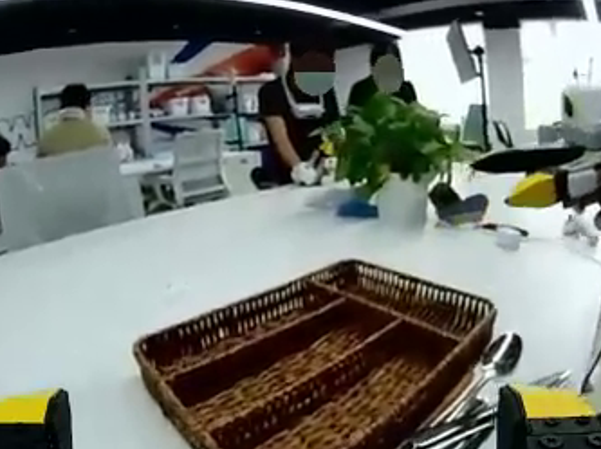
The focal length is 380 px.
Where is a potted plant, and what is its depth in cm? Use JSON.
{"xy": [392, 145], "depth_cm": 82.1}
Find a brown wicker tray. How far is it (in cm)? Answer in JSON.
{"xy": [304, 412], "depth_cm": 31.6}
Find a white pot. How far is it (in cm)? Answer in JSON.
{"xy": [401, 202], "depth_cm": 86.6}
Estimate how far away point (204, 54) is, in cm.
436.1
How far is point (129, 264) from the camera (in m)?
0.727
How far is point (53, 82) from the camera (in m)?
3.585
